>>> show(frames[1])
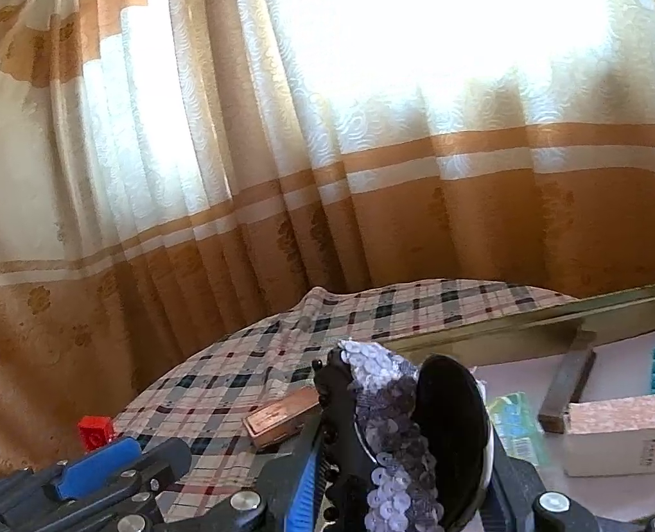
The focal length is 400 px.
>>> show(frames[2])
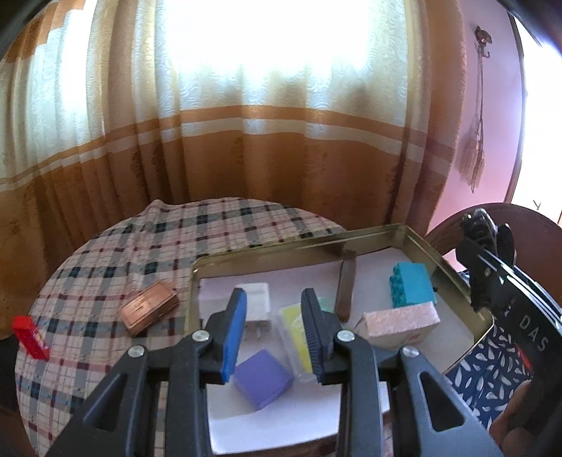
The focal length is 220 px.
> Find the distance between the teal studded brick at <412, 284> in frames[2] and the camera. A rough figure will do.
20 centimeters
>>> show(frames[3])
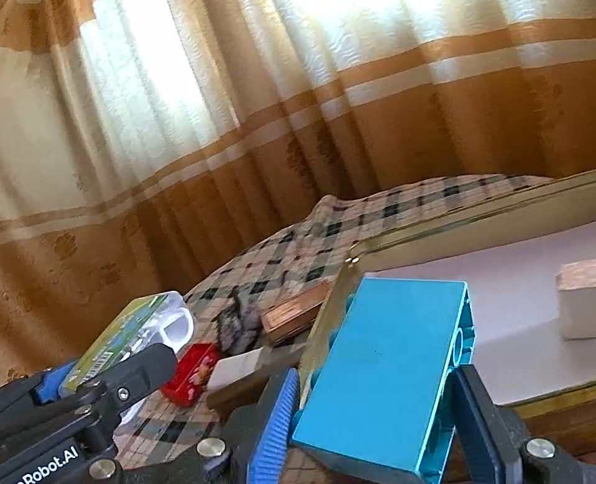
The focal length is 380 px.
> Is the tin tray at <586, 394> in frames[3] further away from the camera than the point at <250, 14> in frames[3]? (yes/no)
no
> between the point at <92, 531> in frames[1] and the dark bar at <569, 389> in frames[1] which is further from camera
the dark bar at <569, 389> in frames[1]
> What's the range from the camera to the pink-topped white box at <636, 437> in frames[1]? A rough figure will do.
13 centimeters
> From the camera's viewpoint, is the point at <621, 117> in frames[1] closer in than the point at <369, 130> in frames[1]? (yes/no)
yes
